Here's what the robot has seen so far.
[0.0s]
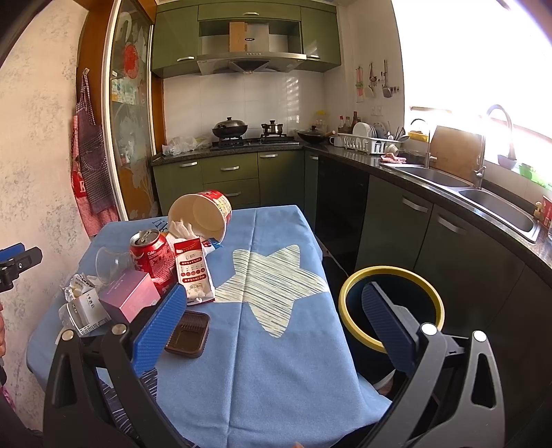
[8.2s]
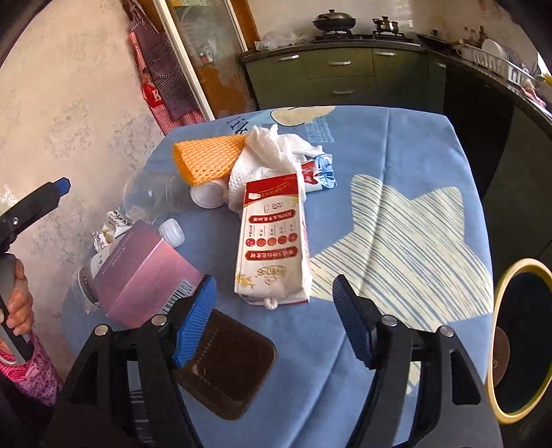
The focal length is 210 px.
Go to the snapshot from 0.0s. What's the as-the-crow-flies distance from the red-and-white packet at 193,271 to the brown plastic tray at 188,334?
It comes to 10.5 cm.
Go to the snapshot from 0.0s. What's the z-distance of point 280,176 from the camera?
It's roughly 172.7 cm from the lens.
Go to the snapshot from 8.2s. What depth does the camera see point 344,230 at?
19.2 cm, roughly.
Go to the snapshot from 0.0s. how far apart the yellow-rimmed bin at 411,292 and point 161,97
My estimate is 234.9 cm.
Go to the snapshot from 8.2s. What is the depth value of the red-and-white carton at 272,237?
Estimated at 16.3 cm.
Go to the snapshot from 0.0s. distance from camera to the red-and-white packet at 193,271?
32.0 cm, roughly.
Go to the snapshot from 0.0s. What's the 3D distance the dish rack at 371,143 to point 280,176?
About 79.8 cm.
